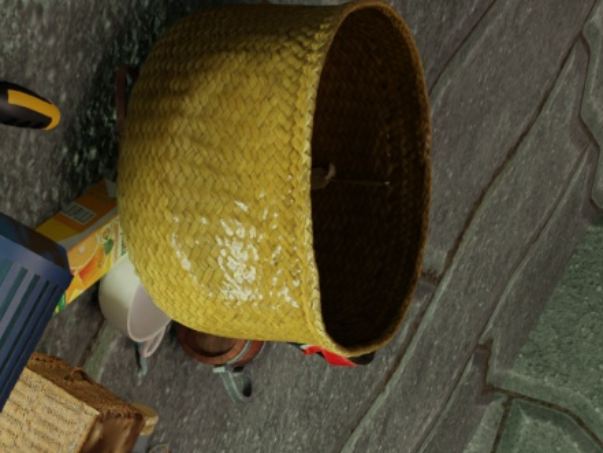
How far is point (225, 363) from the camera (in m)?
1.332
